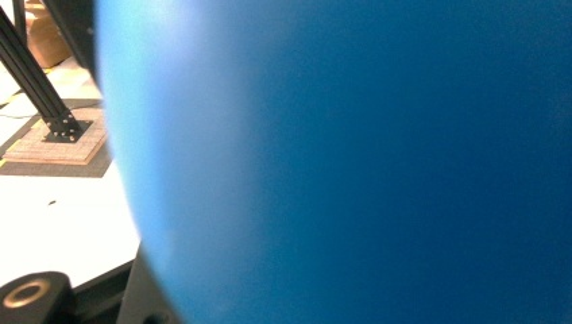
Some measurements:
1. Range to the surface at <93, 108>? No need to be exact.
I'd say 168 cm.
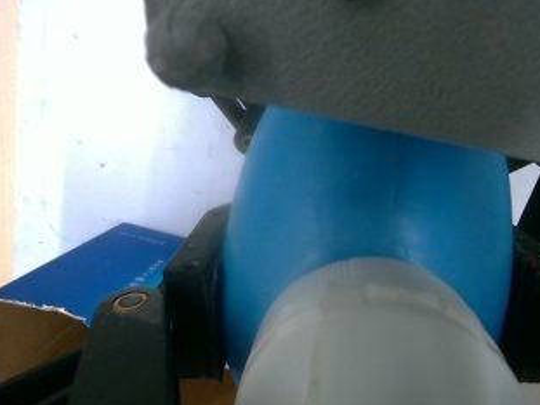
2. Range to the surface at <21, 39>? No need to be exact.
I'd say 38 cm.
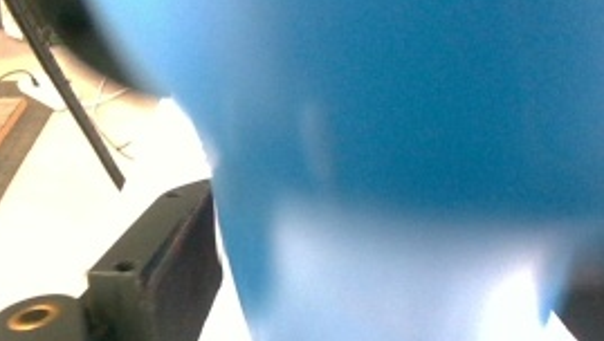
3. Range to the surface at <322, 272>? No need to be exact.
I'd say 7 cm.
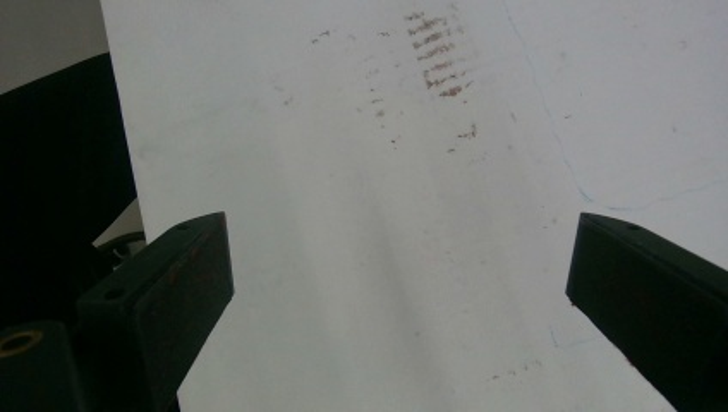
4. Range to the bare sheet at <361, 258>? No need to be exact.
I'd say 26 cm.
